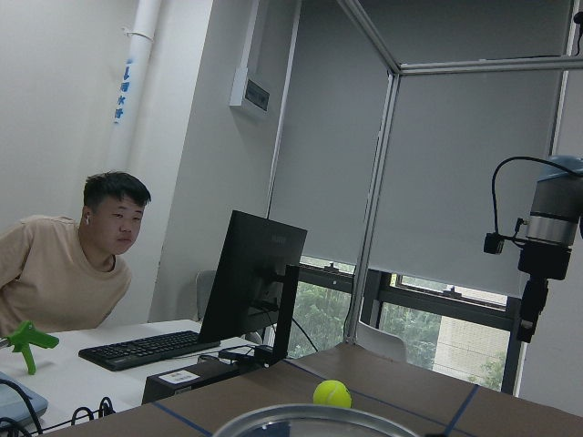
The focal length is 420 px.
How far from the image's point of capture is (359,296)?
1335 mm

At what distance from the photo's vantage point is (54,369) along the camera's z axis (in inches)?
38.80

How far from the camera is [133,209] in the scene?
132.7 cm

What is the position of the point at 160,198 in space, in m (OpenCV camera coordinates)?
(-0.703, -0.115, 2.274)

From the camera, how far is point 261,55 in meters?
2.745

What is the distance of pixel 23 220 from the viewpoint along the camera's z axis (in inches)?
50.81

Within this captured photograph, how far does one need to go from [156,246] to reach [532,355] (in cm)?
200.1

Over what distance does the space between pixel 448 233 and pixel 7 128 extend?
240.5 cm

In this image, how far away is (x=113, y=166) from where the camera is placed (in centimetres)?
230.1

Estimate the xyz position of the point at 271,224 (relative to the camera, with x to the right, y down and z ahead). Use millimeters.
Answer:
(-56, 11, 1144)

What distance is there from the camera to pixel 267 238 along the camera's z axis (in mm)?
1137

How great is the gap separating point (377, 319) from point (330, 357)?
165.7 cm

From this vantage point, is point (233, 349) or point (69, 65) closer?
point (233, 349)

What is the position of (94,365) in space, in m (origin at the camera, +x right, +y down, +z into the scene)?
(-0.493, 0.363, 1.054)

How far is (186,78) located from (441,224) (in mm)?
1648

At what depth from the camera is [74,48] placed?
2341 millimetres

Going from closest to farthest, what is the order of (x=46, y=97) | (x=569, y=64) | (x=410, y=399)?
1. (x=410, y=399)
2. (x=569, y=64)
3. (x=46, y=97)

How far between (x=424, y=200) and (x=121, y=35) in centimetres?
206.2

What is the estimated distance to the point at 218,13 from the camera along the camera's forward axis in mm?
2342

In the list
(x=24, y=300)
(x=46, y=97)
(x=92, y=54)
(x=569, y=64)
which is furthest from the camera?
(x=92, y=54)

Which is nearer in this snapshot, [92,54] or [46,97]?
[46,97]

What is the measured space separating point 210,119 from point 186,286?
0.964 metres

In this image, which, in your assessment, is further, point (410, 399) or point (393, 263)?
point (393, 263)
